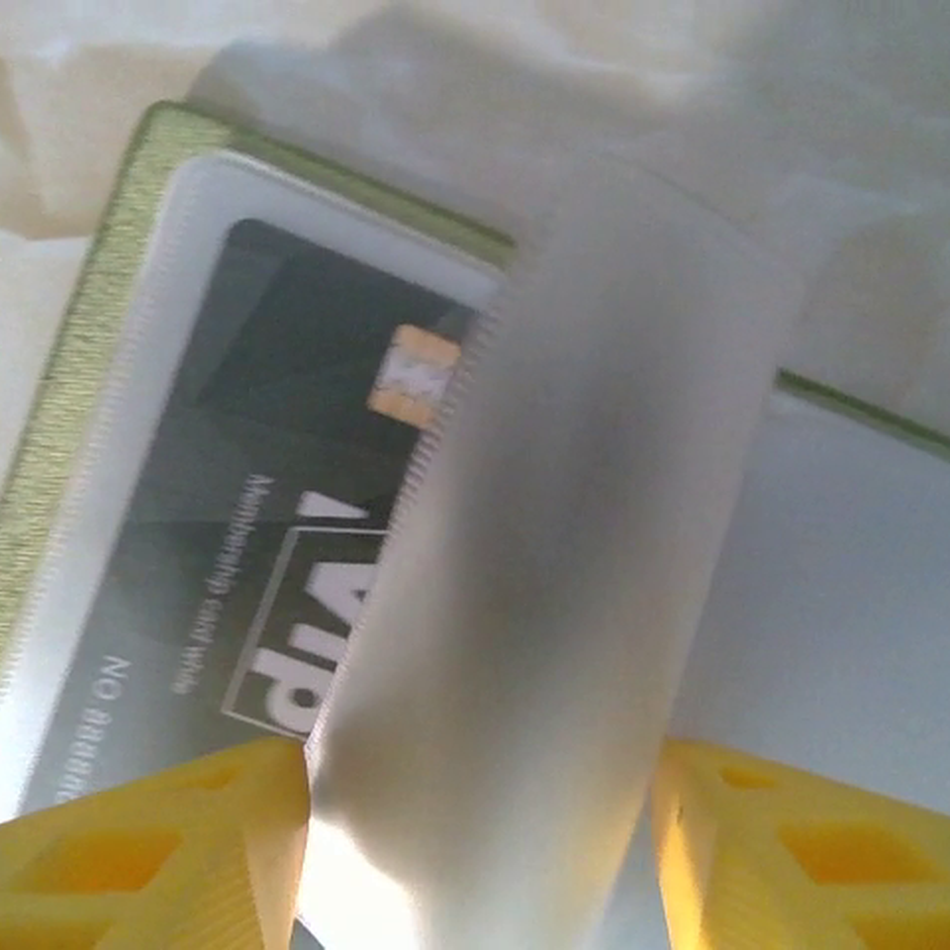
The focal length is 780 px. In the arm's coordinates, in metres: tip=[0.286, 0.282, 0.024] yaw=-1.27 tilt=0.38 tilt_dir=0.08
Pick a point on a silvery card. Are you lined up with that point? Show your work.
Silvery card: at (537, 557)
Spot straight below the gripper: (482, 777)
Offset right in the picture ≈ 0.006 m
Offset up in the picture ≈ 0.026 m
Picture right, in the arm's axes = (cos(yaw), sin(yaw)) = (cos(-1.27), sin(-1.27)) = (0.296, -0.955)
Picture up, in the arm's axes = (-sin(yaw), cos(yaw)) = (0.955, 0.296)
Move = offset right × picture right + offset up × picture up = 0.006 × (0.296, -0.955) + 0.026 × (0.955, 0.296) = (0.027, 0.002) m
New position = tip + move = (0.286, 0.282) + (0.027, 0.002) = (0.313, 0.284) m
Length of the move = √(0.027² + 0.002²) = 0.027 m
Lined up (within 0.02 m)? 0.027 ≥ 0.02, so no
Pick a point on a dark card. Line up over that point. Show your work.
Dark card: at (222, 574)
Spot straight below the gripper: (482, 777)
Offset right in the picture ≈ -0.031 m
Offset up in the picture ≈ 0.024 m
Picture right, in the arm's axes = (cos(yaw), sin(yaw)) = (cos(-1.27), sin(-1.27)) = (0.296, -0.955)
Picture up, in the arm's axes = (-sin(yaw), cos(yaw)) = (0.955, 0.296)
Move = offset right × picture right + offset up × picture up = -0.031 × (0.296, -0.955) + 0.024 × (0.955, 0.296) = (0.014, 0.037) m
New position = tip + move = (0.286, 0.282) + (0.014, 0.037) = (0.300, 0.319) m
Length of the move = √(0.014² + 0.037²) = 0.040 m
Lined up to begin with (within 0.02 m)? 0.040 ≥ 0.02, so no
